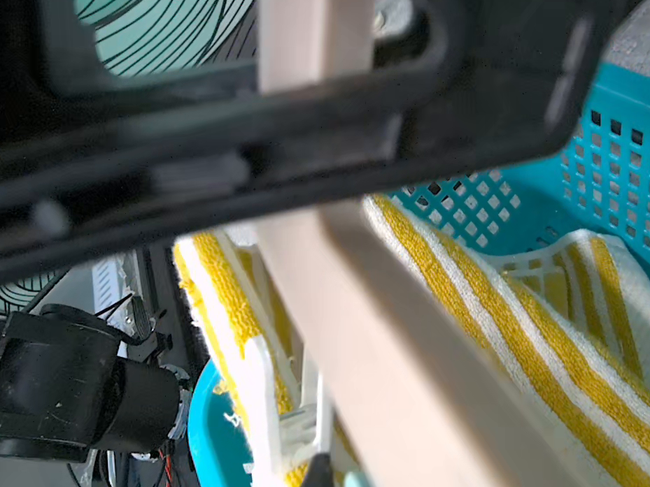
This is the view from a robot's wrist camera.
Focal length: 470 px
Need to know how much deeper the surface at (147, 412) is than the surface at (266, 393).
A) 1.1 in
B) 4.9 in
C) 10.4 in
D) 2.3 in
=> C) 10.4 in
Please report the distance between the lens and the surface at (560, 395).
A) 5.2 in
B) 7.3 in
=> B) 7.3 in
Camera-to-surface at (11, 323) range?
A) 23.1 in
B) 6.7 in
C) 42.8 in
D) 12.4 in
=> D) 12.4 in
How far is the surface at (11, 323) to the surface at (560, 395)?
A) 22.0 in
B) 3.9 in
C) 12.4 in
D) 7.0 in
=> C) 12.4 in
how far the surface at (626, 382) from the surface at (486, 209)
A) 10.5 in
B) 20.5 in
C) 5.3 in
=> C) 5.3 in
